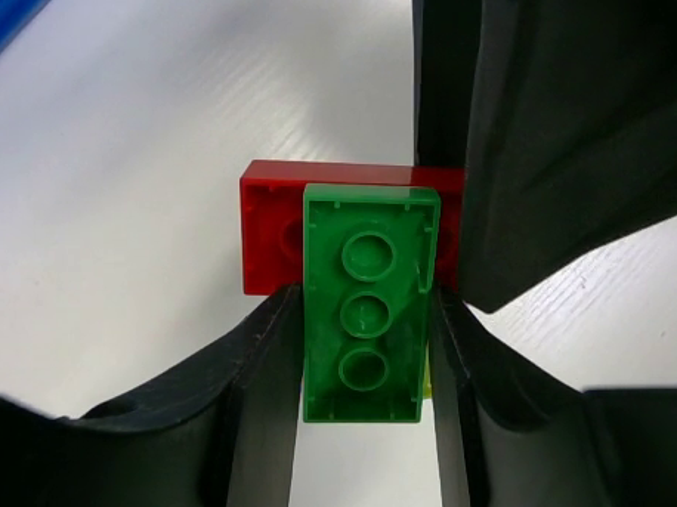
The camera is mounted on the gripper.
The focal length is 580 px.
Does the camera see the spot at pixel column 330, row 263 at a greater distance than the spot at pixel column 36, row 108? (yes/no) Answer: no
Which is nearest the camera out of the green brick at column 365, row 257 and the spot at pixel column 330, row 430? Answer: the green brick at column 365, row 257
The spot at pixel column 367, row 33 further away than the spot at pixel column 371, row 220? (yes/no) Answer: yes
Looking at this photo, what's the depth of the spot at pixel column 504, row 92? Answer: 9.0 centimetres
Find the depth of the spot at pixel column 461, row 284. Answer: 12.7 centimetres
